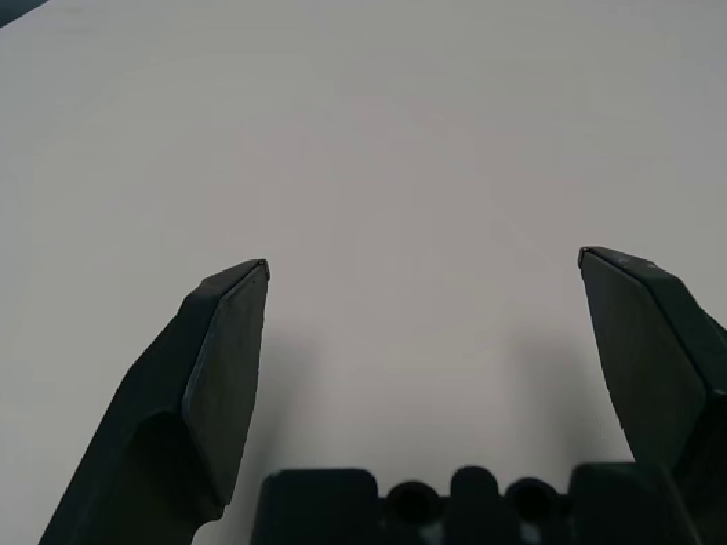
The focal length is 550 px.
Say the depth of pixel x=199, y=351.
Roughly 8.8cm.
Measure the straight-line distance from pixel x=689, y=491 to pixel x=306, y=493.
I get 5.9cm.
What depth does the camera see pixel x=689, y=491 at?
Looks like 8.1cm.
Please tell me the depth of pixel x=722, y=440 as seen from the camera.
Close to 7.5cm.
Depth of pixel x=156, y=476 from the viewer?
Close to 7.9cm.
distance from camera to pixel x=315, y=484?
Roughly 6.6cm.
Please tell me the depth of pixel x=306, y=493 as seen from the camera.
Maybe 6.5cm.
